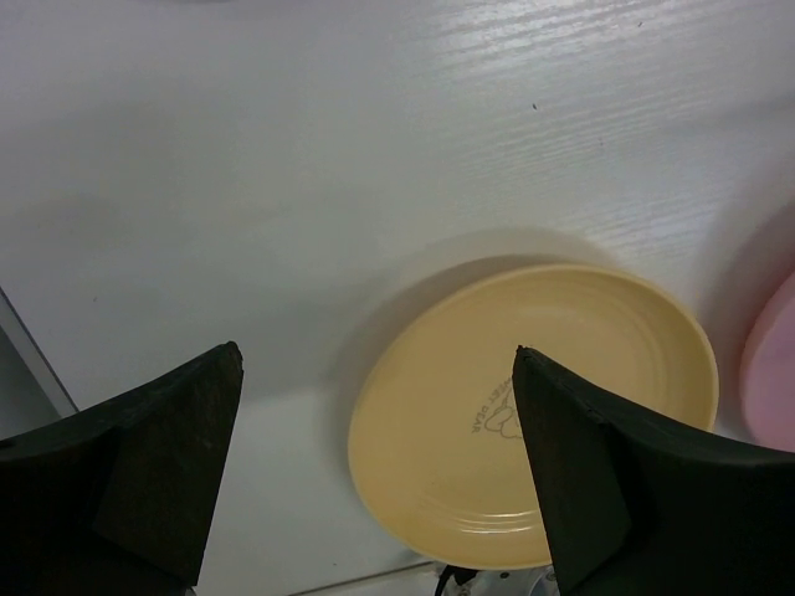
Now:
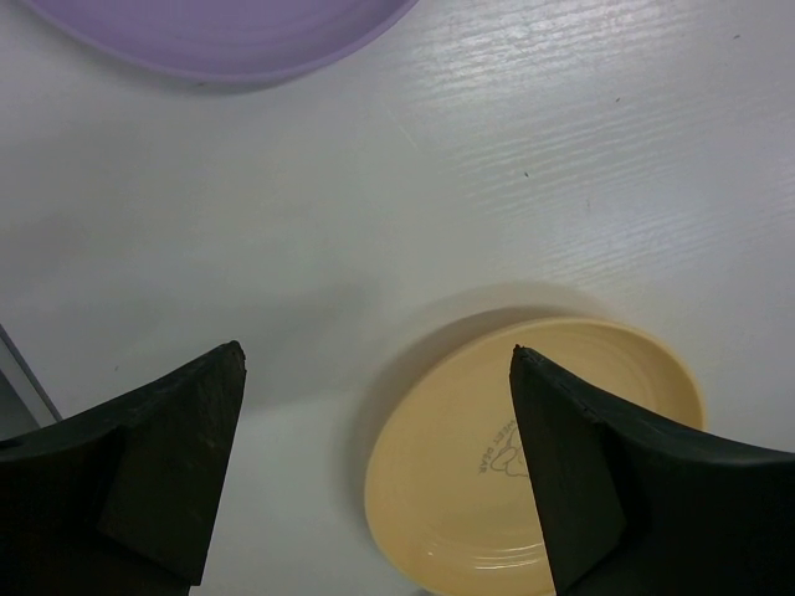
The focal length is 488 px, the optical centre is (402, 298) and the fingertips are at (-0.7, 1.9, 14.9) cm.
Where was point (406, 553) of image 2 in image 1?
[393, 512]
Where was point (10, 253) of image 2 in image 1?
out of view
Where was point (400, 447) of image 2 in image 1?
[387, 400]
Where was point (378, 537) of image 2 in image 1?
[363, 494]
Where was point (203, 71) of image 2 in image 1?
out of view
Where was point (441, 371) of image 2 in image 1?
[433, 318]
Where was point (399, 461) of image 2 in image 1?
[387, 415]
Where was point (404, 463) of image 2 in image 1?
[392, 418]
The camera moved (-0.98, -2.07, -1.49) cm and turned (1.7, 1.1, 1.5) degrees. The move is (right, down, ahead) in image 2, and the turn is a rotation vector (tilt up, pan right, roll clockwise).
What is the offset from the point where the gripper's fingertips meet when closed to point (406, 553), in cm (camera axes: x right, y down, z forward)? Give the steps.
Match in image 1: (393, 512)
Lens distortion: small
Without the rotation = (393, 512) rotated by (-1.7, -1.1, -1.5) degrees = (389, 530)
Shift in y = 530 − 553 = -23 px
Pixels from centre = 530 − 298 = 232 px
Depth = (focal length × move down − pixels from centre × move ahead) ÷ shift = (488 × (-2.07) − 232 × (-1.49)) ÷ (-23) = (-1010.16 − (-345.68)) ÷ (-23) = -664.48 ÷ (-23) = 28.9 cm
Right of the camera = (x − centre x) × depth ÷ focal length = (406 − 402) × 28.9 ÷ 488 = 0.2 cm
Down from the camera = (y − centre y) × depth ÷ focal length = (553 − 298) × 28.9 ÷ 488 = 15.1 cm
From the fingertips = (right, down, depth) − fingertips = (0.2, 15.1, 28.9) − (-0.7, 1.9, 14.9) = (0.9, 13.2, 14.0) cm
Between the fingers? no
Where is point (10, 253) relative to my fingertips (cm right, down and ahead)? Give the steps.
Match in image 1: out of view, so can't triangulate
Estimated depth ≈ 21.2 cm
Right of the camera ≈ -17.2 cm
Down from the camera ≈ -2.0 cm
From the fingertips = (right, down, depth) − fingertips = (-17.2, -2.0, 21.2) − (-0.7, 1.9, 14.9) = (-16.5, -3.9, 6.3) cm
Between the fingers? no
